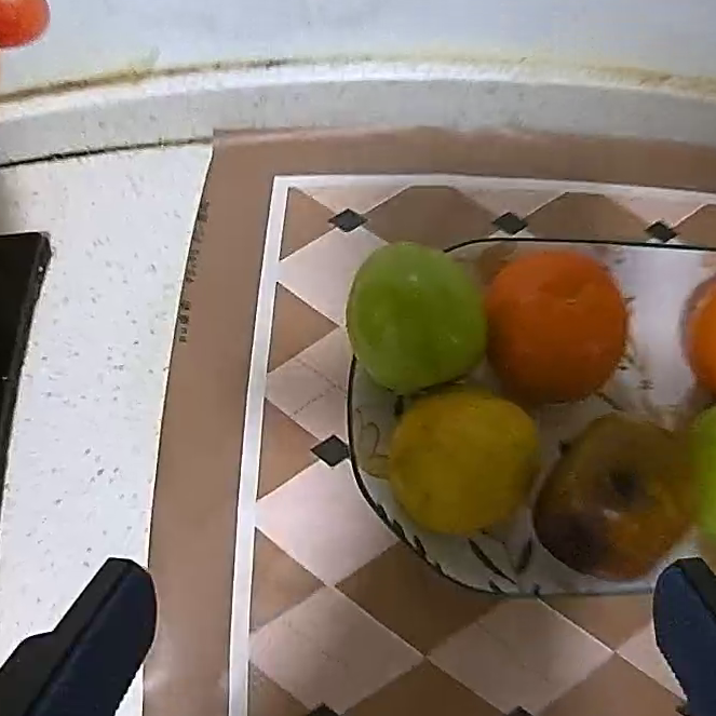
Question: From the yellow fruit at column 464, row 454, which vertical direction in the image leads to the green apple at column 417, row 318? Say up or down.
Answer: up

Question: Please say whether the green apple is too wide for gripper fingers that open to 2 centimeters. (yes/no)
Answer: yes

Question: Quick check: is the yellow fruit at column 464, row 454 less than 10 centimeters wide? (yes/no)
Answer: yes

